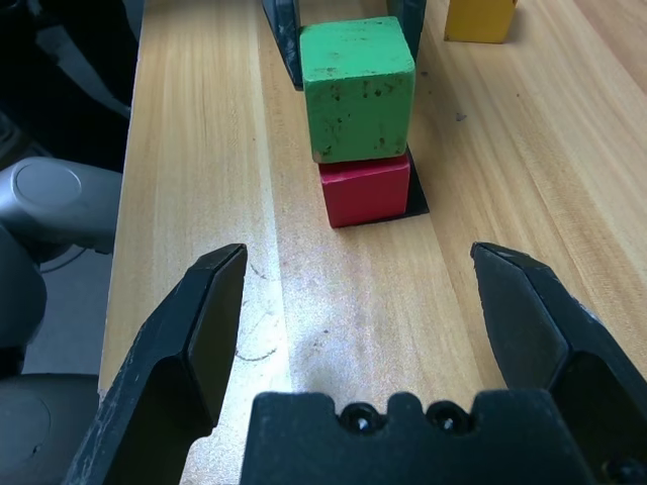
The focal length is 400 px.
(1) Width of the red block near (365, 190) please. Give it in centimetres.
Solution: 3.8 centimeters.
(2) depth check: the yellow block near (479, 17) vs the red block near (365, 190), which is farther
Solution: The yellow block.
